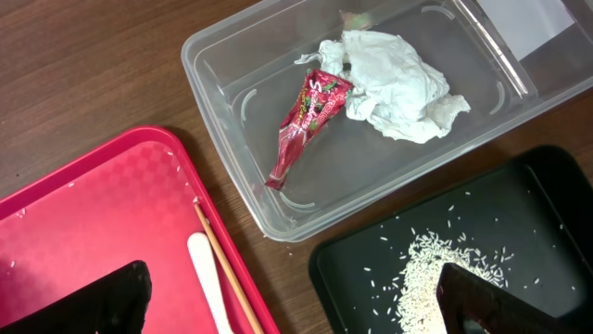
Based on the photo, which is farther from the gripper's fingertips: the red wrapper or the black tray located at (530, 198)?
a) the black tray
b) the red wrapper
a
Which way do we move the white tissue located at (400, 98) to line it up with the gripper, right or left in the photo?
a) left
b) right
a
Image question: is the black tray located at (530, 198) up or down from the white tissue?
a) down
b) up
a
